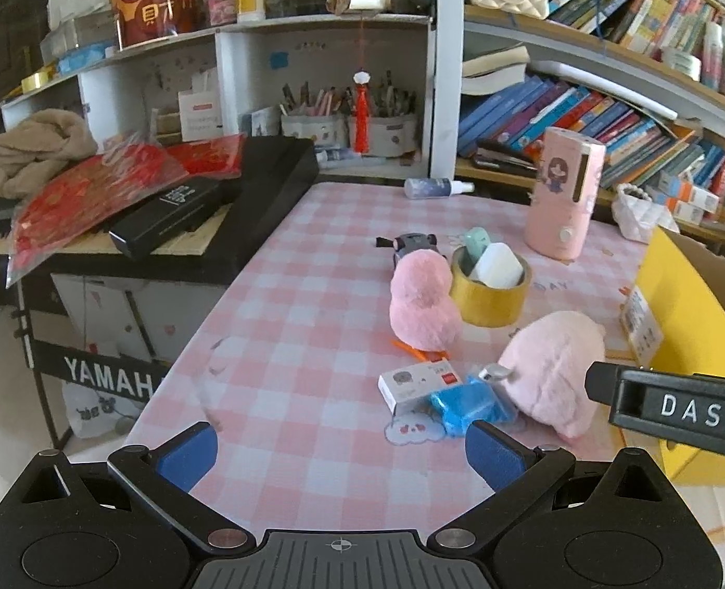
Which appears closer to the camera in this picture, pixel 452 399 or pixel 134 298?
pixel 452 399

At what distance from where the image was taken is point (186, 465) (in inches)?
3.89

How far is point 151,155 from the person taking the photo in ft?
1.96

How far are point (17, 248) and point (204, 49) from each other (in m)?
0.67

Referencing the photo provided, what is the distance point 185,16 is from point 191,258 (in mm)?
571

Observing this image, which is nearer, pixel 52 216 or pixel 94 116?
pixel 52 216

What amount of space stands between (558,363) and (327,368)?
0.17 meters

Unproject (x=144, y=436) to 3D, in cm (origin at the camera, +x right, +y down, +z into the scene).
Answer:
(-15.6, 10.0, 23.4)

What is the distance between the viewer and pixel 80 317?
1.04m

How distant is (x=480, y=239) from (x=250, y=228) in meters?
0.27

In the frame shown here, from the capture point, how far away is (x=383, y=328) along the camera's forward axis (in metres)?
0.34

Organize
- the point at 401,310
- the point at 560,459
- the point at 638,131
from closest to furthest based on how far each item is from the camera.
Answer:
the point at 560,459 → the point at 401,310 → the point at 638,131

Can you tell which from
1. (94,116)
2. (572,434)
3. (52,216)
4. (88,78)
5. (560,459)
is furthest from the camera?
(94,116)

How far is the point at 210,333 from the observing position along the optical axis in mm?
329

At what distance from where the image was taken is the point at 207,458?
112 mm

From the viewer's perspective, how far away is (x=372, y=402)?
273mm

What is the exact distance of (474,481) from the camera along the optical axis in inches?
8.67

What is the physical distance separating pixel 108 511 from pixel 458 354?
29.3 cm

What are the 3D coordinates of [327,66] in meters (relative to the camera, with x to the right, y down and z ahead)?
(-0.074, -0.536, 0.794)

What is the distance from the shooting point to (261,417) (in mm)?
258

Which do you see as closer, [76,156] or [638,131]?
[638,131]

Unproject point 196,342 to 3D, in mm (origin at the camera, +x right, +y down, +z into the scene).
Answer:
(-145, 40, 318)

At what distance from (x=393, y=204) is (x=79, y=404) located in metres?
1.10
